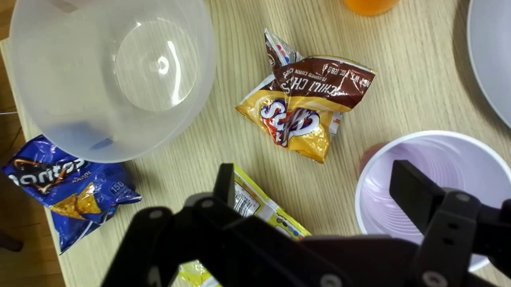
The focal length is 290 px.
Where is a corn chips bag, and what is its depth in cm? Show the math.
Pixel: (307, 101)
Edge pixels: (282, 146), (318, 56)
Span in the image = sqrt((318 - 282)**2 + (146 - 56)**2) = 97 px
Real span ~ 9.0 cm
Depth = focal length * real span / span in the image = 290 * 9.0 / 97 = 26.9 cm
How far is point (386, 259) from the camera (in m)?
0.088
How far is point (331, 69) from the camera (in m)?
0.243
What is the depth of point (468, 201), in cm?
11.4
